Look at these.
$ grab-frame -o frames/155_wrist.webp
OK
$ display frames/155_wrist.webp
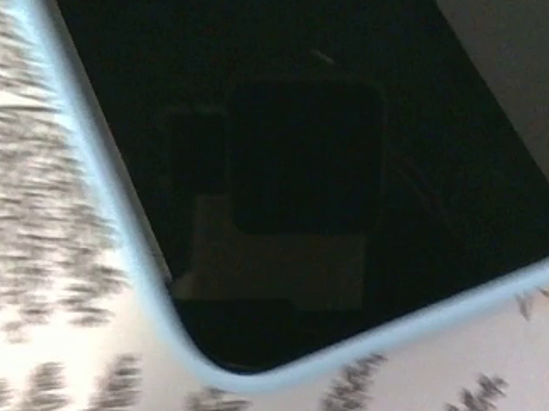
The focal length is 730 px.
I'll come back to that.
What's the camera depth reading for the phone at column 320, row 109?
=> It's 10.8 cm away.
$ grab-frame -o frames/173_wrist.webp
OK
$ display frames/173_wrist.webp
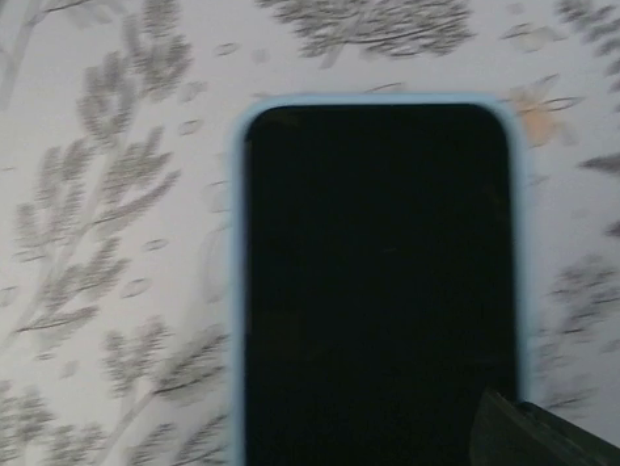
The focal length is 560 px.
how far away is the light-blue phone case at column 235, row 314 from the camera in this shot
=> Maybe 15.3 cm.
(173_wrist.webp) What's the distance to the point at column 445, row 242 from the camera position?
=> It's 15.3 cm away.
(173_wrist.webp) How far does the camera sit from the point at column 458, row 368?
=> Maybe 15.0 cm.
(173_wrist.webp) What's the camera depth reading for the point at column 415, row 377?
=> 14.9 cm, roughly.
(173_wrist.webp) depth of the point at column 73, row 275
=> It's about 14.9 cm away.
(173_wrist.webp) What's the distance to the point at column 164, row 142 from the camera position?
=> It's about 15.5 cm away.
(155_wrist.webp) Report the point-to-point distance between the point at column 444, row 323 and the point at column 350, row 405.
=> Just about 2.0 cm.
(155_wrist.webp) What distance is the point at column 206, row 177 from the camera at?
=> Close to 10.9 cm.
